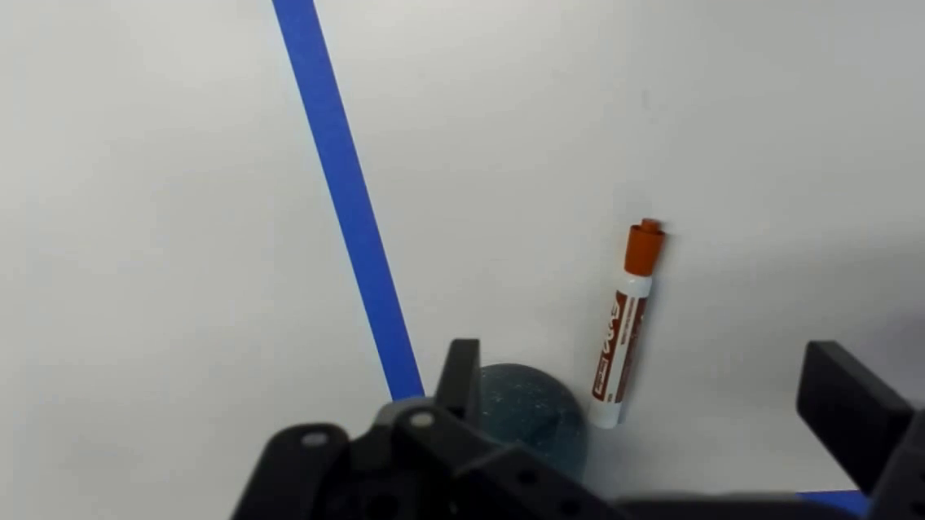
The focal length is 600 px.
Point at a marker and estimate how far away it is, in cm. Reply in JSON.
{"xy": [646, 235], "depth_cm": 30.7}
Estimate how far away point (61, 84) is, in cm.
37.0
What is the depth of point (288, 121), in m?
0.347
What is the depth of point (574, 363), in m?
0.358
